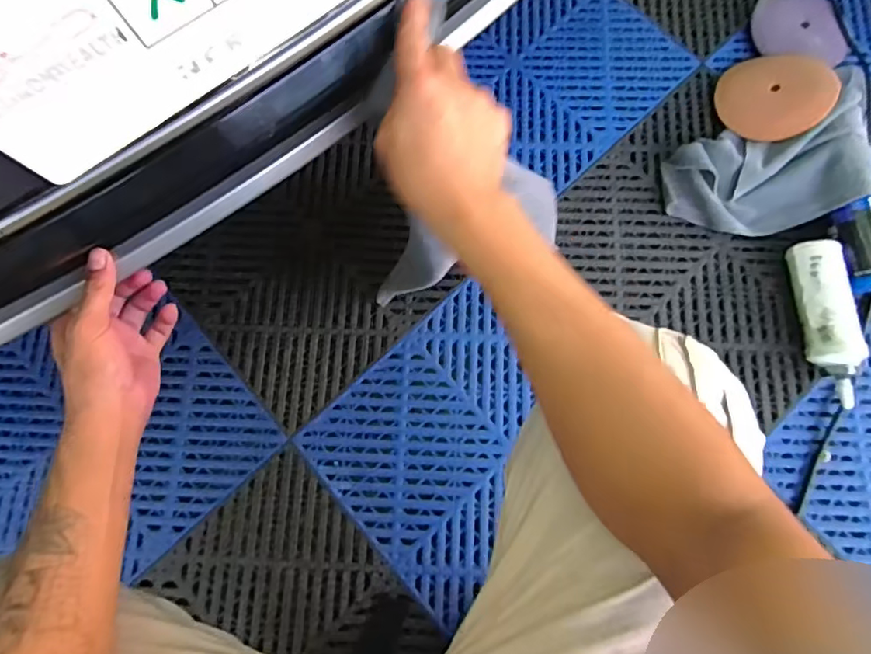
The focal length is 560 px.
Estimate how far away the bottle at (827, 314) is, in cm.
69.6
